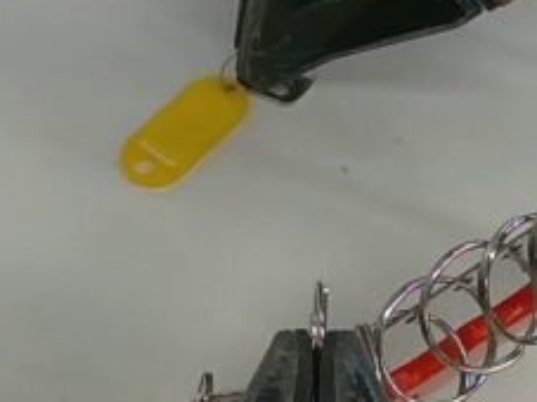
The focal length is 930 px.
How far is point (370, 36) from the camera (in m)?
0.274
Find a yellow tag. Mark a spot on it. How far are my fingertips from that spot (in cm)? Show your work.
Where the fingertips would meet: at (316, 349), depth: about 14.9 cm
Yellow tag: at (199, 119), depth: about 29.2 cm
Ahead = object depth - fingertip depth = 29.2 - 14.9 = 14.3 cm
Right of the fingertips: about -3.9 cm
Down from the fingertips: about -5.4 cm
Straight-line distance = sqrt(ahead^2 + right^2 + down^2) = sqrt(14.3^2 + (-3.9)^2 + (-5.4)^2) = 15.8 cm
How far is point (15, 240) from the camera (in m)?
0.268
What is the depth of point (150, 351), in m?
0.250
